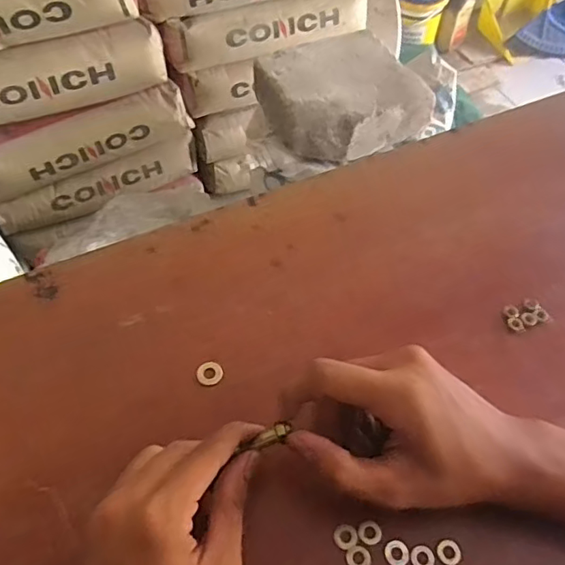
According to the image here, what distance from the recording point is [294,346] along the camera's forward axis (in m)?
0.37

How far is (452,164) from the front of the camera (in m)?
0.48

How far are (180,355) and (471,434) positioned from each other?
19.5cm

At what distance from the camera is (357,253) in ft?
1.38

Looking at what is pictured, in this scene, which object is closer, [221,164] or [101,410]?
[101,410]

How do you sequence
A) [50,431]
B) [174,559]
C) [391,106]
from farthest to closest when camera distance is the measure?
[391,106] > [50,431] > [174,559]

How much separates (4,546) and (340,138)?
1.999 feet

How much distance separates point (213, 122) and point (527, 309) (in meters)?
0.85

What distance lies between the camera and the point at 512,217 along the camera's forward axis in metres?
0.45

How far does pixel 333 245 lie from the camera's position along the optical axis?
423 mm

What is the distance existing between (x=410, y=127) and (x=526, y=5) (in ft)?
4.72

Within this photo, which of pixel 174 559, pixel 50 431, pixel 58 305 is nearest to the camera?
pixel 174 559

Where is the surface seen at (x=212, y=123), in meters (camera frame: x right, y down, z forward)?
(-0.145, -0.328, 1.098)

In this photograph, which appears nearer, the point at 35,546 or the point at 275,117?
the point at 35,546

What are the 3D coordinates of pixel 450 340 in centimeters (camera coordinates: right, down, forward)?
(11.8, 4.1, 37.4)

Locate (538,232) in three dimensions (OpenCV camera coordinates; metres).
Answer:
(0.213, -0.041, 0.442)

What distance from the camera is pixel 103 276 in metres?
0.40

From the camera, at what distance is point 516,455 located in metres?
0.28

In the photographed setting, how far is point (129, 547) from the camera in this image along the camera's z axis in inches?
9.39

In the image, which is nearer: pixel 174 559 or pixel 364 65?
pixel 174 559

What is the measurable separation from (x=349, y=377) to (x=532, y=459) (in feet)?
0.36

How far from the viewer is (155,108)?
990 millimetres

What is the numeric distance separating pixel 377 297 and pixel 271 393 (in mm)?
110
